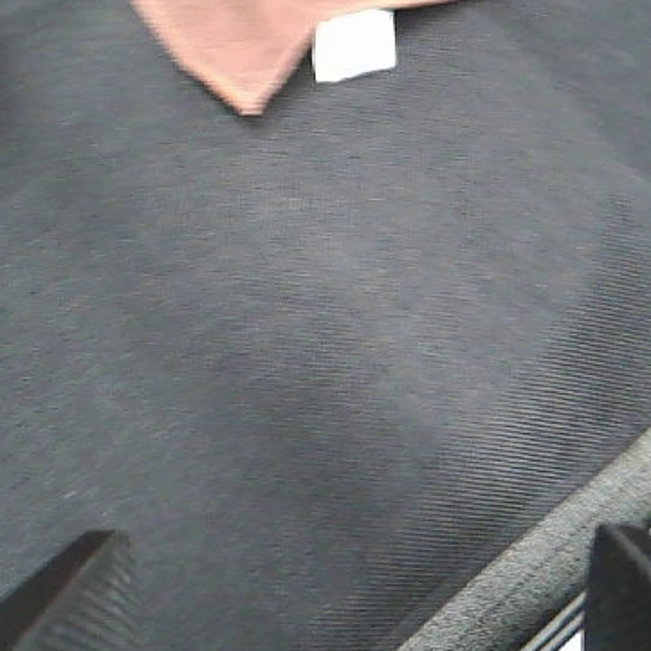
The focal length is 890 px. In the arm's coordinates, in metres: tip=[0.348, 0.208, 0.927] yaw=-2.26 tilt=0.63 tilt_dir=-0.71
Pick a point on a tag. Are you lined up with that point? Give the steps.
Tag: at (356, 45)
Going straight down, the gripper lands at: (331, 595)
Gap right in the image ≈ 0.005 m
Gap up in the image ≈ 0.219 m
Image right, in the arm's axes = (cos(yaw), sin(yaw)) = (cos(-2.26), sin(-2.26)) = (-0.636, -0.772)
Image up, in the arm's axes = (-sin(yaw), cos(yaw)) = (0.772, -0.636)
Move = gap right × image right + gap up × image up = 0.005 × (-0.636, -0.772) + 0.219 × (0.772, -0.636) = (0.166, -0.143) m
Target = tip + move = (0.348, 0.208) + (0.166, -0.143) = (0.514, 0.065) m
Distance to move = √(0.166² + (-0.143)²) = 0.219 m
Lined up (within 0.02 m)? 0.219 ≥ 0.02, so no
